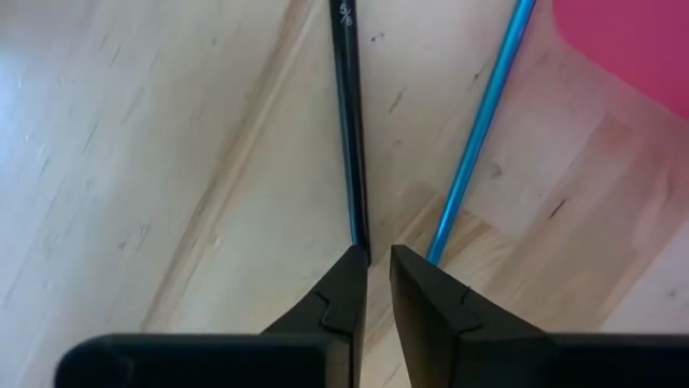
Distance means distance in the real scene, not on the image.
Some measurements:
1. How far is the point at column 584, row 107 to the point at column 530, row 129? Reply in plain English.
distance from the point at column 584, row 107 to the point at column 530, row 129 is roughly 1.7 cm
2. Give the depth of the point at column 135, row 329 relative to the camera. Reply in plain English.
The picture puts the point at column 135, row 329 at a depth of 12.4 cm.
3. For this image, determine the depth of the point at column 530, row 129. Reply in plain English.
The point at column 530, row 129 has a depth from the camera of 10.7 cm.
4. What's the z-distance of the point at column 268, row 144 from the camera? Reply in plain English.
The camera sees the point at column 268, row 144 at a depth of 11.0 cm.
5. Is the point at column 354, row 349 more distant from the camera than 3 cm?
Yes.
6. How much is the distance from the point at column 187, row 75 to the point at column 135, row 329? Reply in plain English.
The direct distance between the point at column 187, row 75 and the point at column 135, row 329 works out to 9.1 cm.
